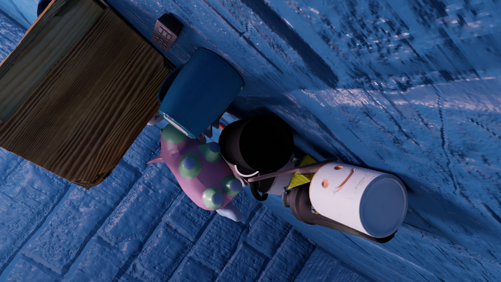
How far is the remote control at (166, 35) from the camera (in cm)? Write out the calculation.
Edges: (175, 17), (156, 45)
Real span parallel to the image plane ≈ 4.7 cm
Apparent span = √((175 - 156)² + (45 - 17)²) = 34 px
Focal length ≈ 360 px
Depth = focal length × real span / apparent span = 360 × 4.7 / 34 = 49.8 cm
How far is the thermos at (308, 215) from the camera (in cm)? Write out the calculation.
Edges: (291, 188), (384, 243)
Real span parallel to the image plane ≈ 19.2 cm
Apparent span = √((384 - 291)² + (243 - 188)²) = 108 px
Depth = focal length × real span / apparent span = 360 × 19.2 / 108 = 64.0 cm
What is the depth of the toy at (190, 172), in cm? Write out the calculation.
Edges: (161, 129), (239, 220)
Real span parallel to the image plane ≈ 22.4 cm
Apparent span = √((239 - 161)² + (220 - 129)²) = 120 px
Depth = focal length × real span / apparent span = 360 × 22.4 / 120 = 67.2 cm
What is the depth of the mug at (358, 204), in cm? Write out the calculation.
Edges: (312, 176), (405, 216)
Real span parallel to the image plane ≈ 13.6 cm
Apparent span = √((405 - 312)² + (216 - 176)²) = 101 px
Depth = focal length × real span / apparent span = 360 × 13.6 / 101 = 48.5 cm
